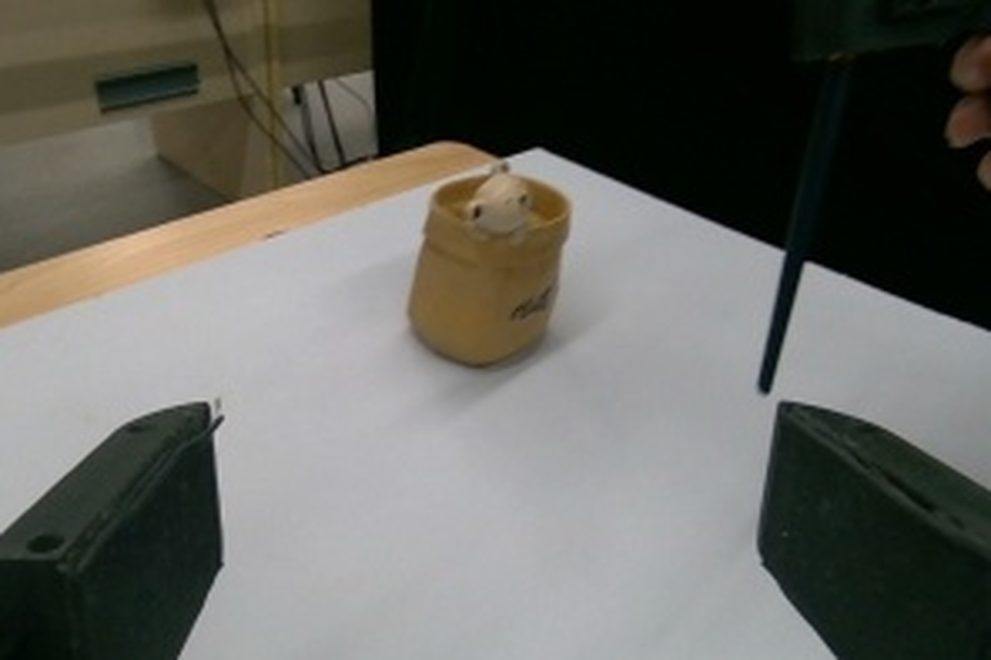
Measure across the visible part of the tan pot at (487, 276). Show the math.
Physical size ≈ 7.4 cm
Edge pixels: (419, 254), (556, 284)
Size in the image = sqrt((556 - 419)^2 + (284 - 254)^2) = 140 px
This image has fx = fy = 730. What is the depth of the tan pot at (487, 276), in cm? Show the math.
Depth = focal length * physical size / size in the image = 730 * 7.4 / 140 = 38.6 cm
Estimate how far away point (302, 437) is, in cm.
34.2
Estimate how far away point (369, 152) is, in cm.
194.4
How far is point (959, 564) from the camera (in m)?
0.07
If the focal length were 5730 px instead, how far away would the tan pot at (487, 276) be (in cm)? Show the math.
Depth = focal length * physical size / size in the image = 5730 * 7.4 / 140 = 302.9 cm
